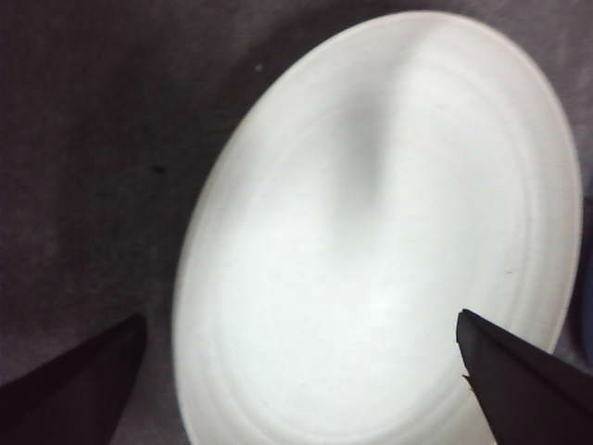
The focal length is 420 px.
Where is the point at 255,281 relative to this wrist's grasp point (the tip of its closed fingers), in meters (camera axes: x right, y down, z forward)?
(-0.019, -0.008, 0.033)

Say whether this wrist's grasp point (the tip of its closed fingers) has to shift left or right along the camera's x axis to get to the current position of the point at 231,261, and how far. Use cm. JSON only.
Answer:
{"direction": "left", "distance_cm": 2.6}

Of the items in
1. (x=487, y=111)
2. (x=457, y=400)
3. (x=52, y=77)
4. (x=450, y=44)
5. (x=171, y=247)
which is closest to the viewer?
(x=52, y=77)

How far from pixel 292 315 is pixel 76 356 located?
85 mm

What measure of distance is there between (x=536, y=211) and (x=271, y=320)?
0.15m

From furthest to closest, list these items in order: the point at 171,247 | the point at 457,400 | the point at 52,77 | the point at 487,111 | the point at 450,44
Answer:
1. the point at 457,400
2. the point at 487,111
3. the point at 450,44
4. the point at 171,247
5. the point at 52,77

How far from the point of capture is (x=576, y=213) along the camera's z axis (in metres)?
0.22

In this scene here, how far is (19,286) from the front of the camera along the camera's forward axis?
0.12m

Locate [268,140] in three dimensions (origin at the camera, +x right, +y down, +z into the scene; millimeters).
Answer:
(-12, -29, 146)

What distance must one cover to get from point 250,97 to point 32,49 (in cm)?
6.3

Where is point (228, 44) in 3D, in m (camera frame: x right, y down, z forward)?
(-0.024, -0.058, 0.138)

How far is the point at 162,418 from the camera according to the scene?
0.15 m

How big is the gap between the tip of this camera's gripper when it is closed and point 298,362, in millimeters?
56

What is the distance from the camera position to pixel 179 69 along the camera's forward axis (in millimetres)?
132

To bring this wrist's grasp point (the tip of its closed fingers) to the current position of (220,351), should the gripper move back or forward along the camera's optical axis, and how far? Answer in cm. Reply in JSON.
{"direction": "forward", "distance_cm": 2.8}

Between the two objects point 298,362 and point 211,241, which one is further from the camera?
point 298,362

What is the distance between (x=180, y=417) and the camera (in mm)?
151

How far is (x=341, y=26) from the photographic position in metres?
0.16

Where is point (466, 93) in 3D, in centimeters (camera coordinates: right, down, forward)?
(7.1, -5.6, 18.4)

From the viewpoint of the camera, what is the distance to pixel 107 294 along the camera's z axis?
13.2 centimetres

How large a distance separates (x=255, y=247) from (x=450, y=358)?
13.0 centimetres

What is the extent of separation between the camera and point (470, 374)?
0.373 ft

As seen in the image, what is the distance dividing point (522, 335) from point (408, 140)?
13.0 centimetres

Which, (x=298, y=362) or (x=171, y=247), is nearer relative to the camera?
(x=171, y=247)

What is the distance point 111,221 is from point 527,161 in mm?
187

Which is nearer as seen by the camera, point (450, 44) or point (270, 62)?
point (270, 62)

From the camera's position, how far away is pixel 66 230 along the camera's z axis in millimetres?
124
